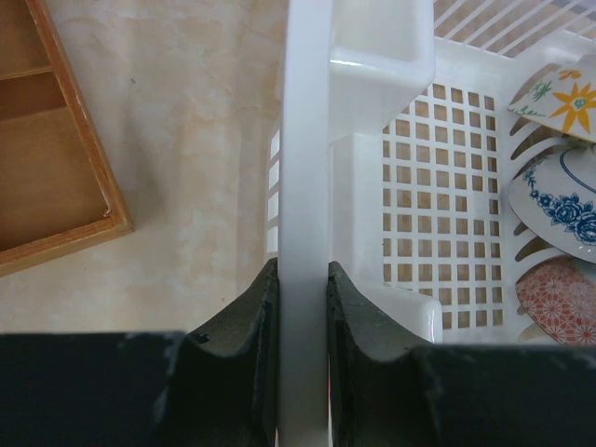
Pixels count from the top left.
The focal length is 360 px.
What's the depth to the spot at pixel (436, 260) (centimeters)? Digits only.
29.8

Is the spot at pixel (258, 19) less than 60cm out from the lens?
yes

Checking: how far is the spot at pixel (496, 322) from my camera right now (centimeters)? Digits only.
32.3

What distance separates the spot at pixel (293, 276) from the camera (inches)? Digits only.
4.5

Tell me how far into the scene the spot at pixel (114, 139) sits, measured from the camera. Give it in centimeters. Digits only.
23.3

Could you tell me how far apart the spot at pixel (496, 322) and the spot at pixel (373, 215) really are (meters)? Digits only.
0.165

